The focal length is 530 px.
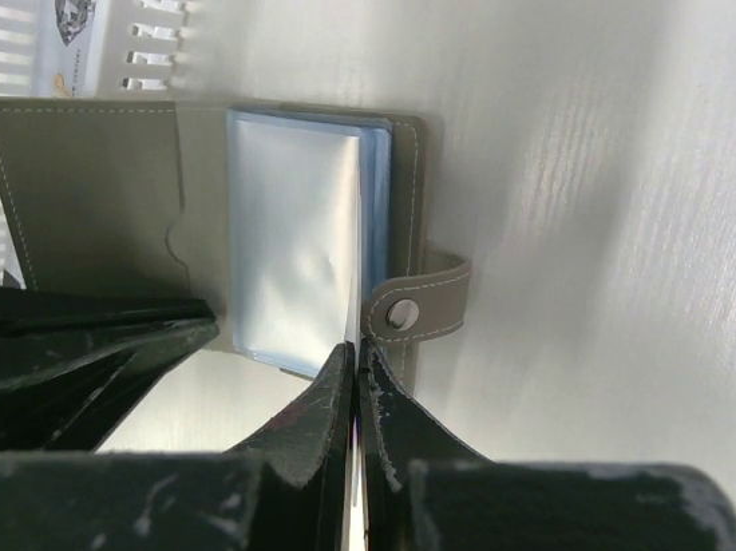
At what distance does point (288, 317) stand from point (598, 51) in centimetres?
13.1

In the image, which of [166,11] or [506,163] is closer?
[506,163]

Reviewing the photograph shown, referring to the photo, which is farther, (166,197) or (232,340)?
(232,340)

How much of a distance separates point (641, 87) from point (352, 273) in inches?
3.84

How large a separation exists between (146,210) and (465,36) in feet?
0.411

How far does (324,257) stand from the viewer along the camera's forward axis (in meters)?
0.177

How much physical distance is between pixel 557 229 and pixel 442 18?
0.070 metres

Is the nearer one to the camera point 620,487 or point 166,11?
point 620,487

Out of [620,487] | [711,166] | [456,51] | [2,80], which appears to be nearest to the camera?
[620,487]

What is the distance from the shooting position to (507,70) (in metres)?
0.146

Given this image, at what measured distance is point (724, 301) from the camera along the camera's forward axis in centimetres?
13.2

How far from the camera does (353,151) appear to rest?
157 millimetres

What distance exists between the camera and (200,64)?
0.202 meters

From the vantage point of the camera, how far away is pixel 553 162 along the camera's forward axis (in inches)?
5.72

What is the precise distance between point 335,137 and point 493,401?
99 millimetres

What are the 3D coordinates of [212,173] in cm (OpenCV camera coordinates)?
(-5.6, -3.6, 18.8)

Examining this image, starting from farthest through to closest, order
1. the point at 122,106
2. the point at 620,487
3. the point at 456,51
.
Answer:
the point at 122,106 → the point at 456,51 → the point at 620,487

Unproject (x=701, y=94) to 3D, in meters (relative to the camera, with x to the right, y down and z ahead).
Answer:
(0.080, -0.043, 0.124)

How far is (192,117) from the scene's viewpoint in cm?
18.3

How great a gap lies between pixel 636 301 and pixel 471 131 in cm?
6.7

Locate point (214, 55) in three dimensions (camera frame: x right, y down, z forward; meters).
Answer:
(-0.058, -0.083, 0.198)

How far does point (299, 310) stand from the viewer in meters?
0.192

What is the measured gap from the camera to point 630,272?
142 millimetres
